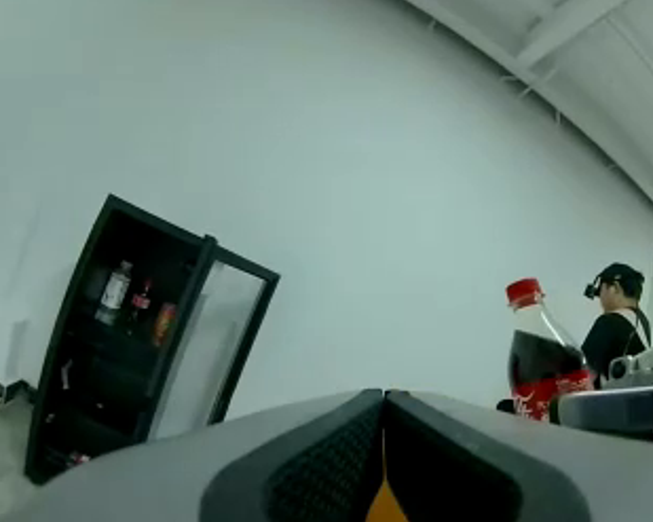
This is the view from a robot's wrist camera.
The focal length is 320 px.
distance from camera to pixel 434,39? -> 1.597 meters
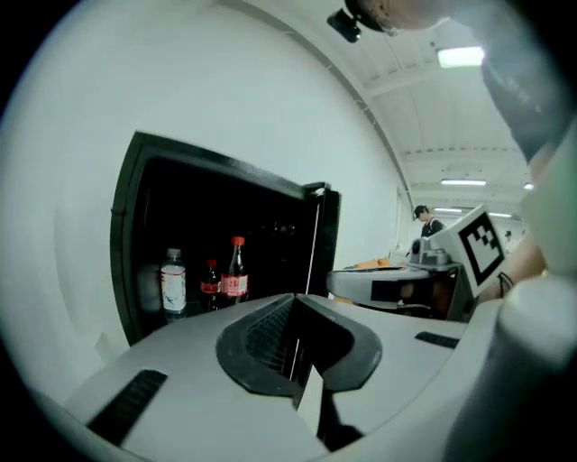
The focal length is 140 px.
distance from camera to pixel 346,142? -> 1.132 meters
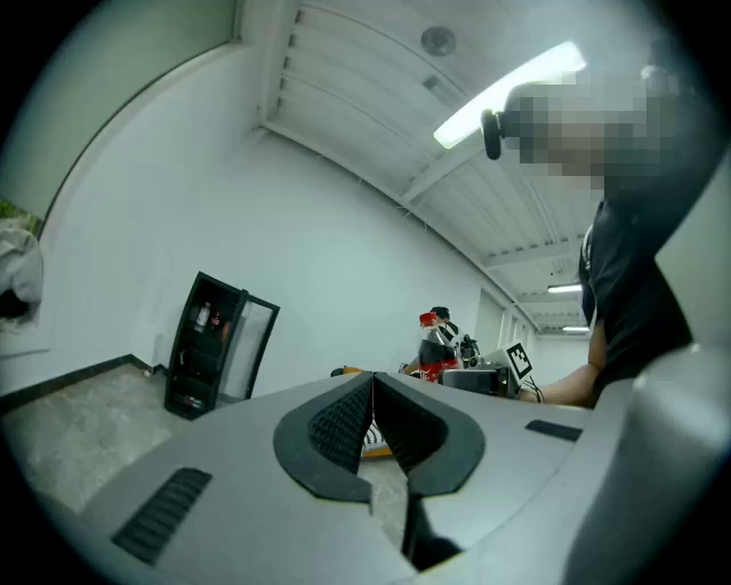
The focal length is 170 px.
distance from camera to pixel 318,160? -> 1.717 meters
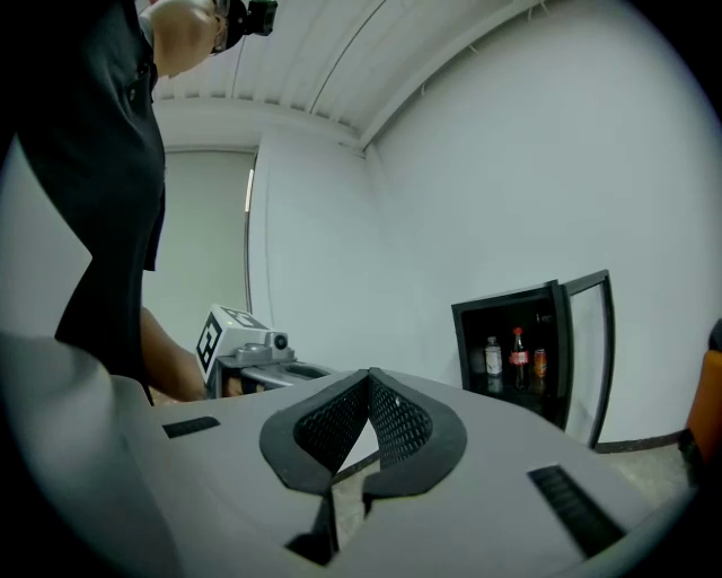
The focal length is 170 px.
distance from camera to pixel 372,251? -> 1.268 meters
